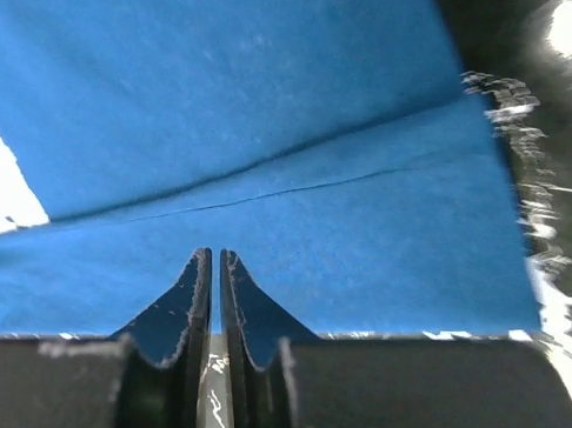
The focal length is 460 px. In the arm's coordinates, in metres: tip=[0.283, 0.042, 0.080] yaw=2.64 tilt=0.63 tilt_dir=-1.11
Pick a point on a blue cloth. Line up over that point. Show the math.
Blue cloth: pixel (195, 79)
Spot straight below the gripper: (299, 173)
Error right in the image ~ -0.052 m
Error up in the image ~ 0.034 m
Image right, in the arm's axes = (cos(yaw), sin(yaw)) = (cos(2.64), sin(2.64)) = (-0.877, 0.481)
Image up, in the arm's axes = (-sin(yaw), cos(yaw)) = (-0.481, -0.877)
Move = error right * image right + error up * image up = -0.052 * (-0.877, 0.481) + 0.034 * (-0.481, -0.877) = (0.029, -0.055) m
Target = tip + move = (0.283, 0.042) + (0.029, -0.055) = (0.312, -0.013) m
Distance to move = sqrt(0.029**2 + (-0.055)**2) = 0.062 m
Lined up before the move (within 0.02 m)? 0.062 >= 0.02, so no
